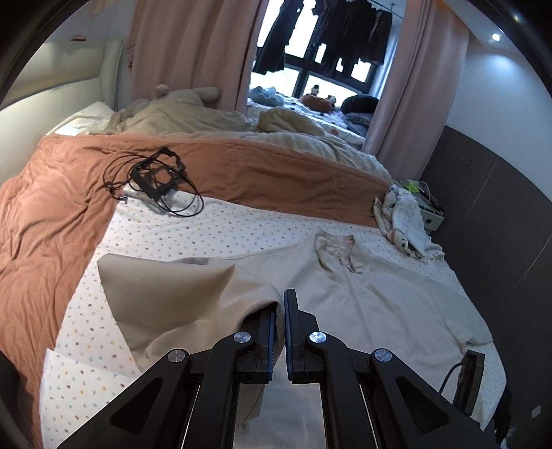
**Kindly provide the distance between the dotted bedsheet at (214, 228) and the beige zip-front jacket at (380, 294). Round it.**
Approximately 18 inches.

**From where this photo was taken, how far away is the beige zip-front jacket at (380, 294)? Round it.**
Approximately 19 inches.

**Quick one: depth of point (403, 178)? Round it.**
Approximately 62 inches.

